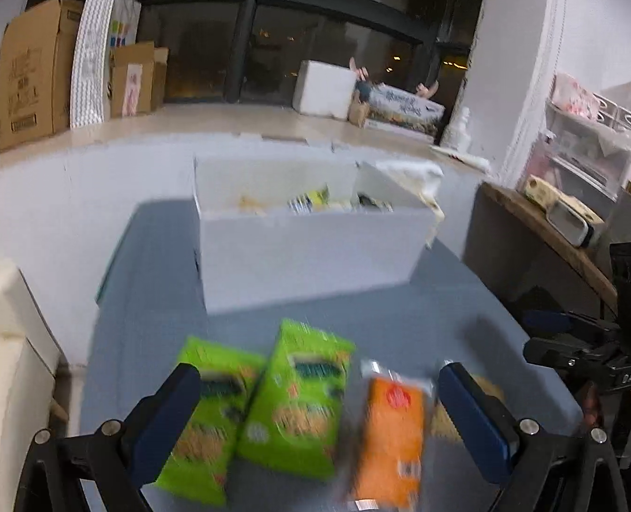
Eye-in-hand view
point (485,221) camera range (mm): 820
distance between point (352,289) and point (485,221) (mm): 694
nearer the camera, point (176,69) or point (143,297): point (143,297)
closer one (point (109,381), point (352,289)): point (109,381)
point (236,304) depth (from camera) (mm): 304
point (161,161) depth (from camera) (mm): 455
point (176,69)–point (109,381) distance (mm): 996
